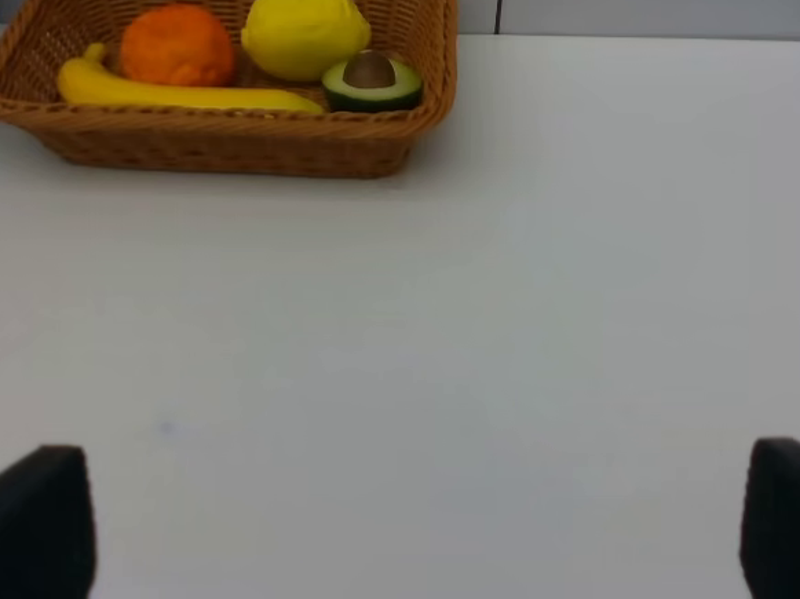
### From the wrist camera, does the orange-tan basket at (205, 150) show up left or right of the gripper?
left

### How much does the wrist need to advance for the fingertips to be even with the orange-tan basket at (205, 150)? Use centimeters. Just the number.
41.5

